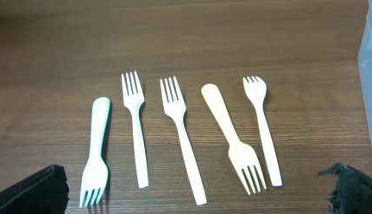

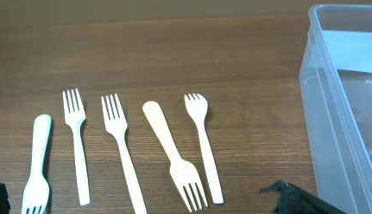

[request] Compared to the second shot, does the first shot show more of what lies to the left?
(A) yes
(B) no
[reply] (A)
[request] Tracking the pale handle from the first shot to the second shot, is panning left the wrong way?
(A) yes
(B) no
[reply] (B)
